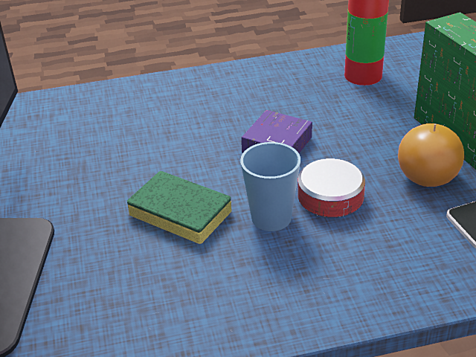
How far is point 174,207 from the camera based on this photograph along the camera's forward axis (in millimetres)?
951

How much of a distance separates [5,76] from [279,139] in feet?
1.234

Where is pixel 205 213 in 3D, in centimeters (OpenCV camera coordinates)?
(-4.0, 4.2, 94.0)

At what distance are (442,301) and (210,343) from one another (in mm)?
261

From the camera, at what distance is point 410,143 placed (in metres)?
0.970

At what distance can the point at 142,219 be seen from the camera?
96.7 cm

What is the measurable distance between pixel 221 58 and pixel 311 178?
7.068ft

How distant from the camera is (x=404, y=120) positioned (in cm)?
112.3

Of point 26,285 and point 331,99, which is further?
point 331,99

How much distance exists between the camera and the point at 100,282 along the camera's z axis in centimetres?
88.9

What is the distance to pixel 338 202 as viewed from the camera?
0.941 metres

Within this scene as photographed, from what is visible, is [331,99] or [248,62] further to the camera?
[248,62]

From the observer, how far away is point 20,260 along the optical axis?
2.982 feet

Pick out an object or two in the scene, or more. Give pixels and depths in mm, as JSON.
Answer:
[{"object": "box", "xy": [278, 131], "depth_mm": 1066}, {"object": "can", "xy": [331, 188], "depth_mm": 952}]

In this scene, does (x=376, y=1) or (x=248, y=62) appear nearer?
(x=376, y=1)

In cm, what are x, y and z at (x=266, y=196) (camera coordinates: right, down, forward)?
(3.4, 2.2, 90.3)

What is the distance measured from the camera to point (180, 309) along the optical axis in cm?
85.1

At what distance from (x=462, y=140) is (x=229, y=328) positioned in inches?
16.94
